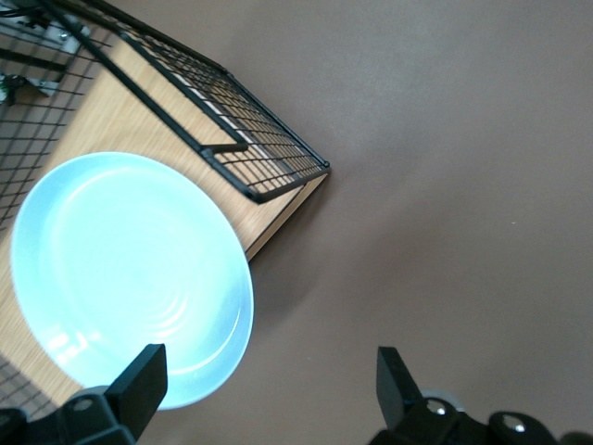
Operator: At what distance from the camera does pixel 162,245 appear? Measure in inches. Roughly is fine.
Robot: Roughly 10 inches.
Operator: Report the depth value at pixel 408,62. Measure in inches. Roughly is fine.
Robot: Roughly 14 inches.
Operator: How big is the depth gap between pixel 359,36 and pixel 85,188? Measure in inches. Roughly is fine.
Robot: Roughly 4 inches.
Operator: Please tell me the depth of pixel 478,399 as seen from the camera. Measure in inches. Roughly is fine.
Robot: Roughly 16 inches.
Operator: Give the depth of pixel 25,39 relative to the camera. Measure in inches. Roughly is fine.
Robot: Roughly 14 inches.
